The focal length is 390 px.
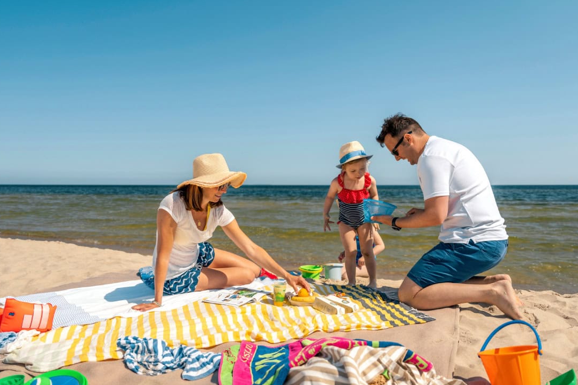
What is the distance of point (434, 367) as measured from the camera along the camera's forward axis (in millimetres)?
2778

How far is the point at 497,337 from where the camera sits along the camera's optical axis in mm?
3330

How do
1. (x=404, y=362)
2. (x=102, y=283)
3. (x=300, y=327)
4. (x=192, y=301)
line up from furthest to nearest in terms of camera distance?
(x=102, y=283)
(x=192, y=301)
(x=300, y=327)
(x=404, y=362)

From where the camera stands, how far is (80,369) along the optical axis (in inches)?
112

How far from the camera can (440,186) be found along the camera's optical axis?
12.0ft

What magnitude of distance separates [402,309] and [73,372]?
115 inches

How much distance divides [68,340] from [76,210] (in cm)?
1685

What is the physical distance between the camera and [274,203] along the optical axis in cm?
2492

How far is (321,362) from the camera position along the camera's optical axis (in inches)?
90.4

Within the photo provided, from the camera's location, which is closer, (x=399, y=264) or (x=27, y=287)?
(x=27, y=287)

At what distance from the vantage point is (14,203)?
22.3 m

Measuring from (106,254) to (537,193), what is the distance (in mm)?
40957

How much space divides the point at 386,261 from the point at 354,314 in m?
3.95

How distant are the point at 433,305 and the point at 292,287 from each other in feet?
4.74

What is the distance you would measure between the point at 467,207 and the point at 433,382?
1881 millimetres

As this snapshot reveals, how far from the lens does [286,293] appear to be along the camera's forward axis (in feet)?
13.9

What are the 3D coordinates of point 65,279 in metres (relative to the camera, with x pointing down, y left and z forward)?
(1.24, 3.17, 5.60)

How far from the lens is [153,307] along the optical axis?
3.94m

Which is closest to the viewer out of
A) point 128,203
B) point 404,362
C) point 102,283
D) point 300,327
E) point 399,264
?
point 404,362

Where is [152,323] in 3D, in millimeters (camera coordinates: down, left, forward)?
(1183, 1231, 3533)

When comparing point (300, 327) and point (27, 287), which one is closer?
point (300, 327)

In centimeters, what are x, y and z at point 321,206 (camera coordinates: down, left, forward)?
(82, -183, 2211)
